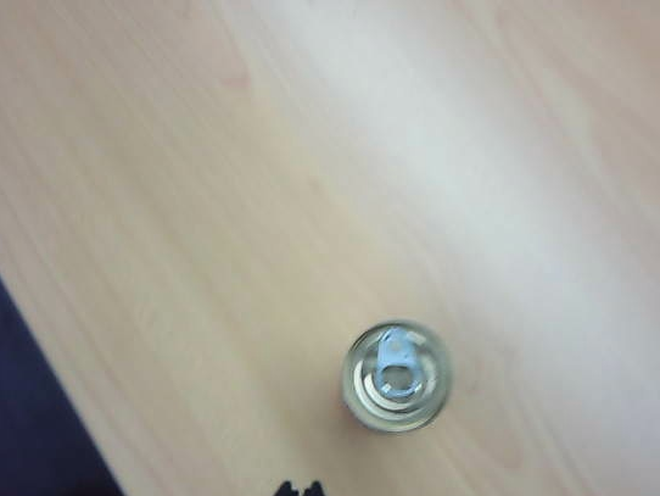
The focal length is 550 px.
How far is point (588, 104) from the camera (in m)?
0.40
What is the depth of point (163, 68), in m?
0.38
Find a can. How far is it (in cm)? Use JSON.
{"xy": [395, 366], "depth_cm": 27.3}
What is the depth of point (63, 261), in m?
0.34
